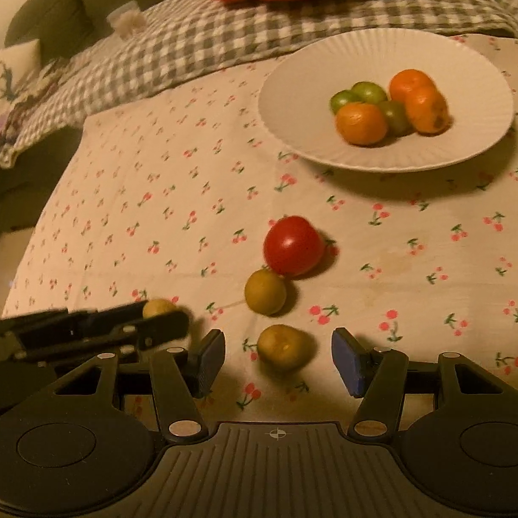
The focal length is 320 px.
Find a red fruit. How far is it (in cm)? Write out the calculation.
Position in the image: (293, 247)
Edges: (271, 268), (313, 227)
Apparent size = √((313 - 271)² + (268 - 227)²) = 59 px
Physical size ≈ 3.5 cm
Depth = focal length × physical size / apparent size = 320 × 3.5 / 59 = 19.0 cm
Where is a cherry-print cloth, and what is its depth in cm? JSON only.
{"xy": [489, 258], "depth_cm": 16.4}
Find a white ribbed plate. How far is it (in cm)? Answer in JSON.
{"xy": [295, 95], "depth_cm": 25.4}
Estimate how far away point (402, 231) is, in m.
0.193
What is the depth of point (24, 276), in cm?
32.4
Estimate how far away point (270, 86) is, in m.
0.252
